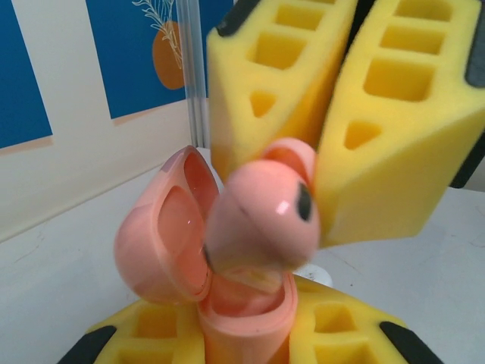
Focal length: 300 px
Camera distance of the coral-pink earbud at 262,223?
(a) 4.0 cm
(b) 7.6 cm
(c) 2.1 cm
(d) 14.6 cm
(a)
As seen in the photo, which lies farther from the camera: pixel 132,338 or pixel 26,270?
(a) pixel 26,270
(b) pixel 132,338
(a)
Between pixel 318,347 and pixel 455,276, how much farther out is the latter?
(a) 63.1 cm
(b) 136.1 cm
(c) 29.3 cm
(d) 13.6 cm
(c)
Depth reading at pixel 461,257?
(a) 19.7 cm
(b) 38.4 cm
(b)
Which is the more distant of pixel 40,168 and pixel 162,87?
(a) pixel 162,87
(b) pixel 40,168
(a)
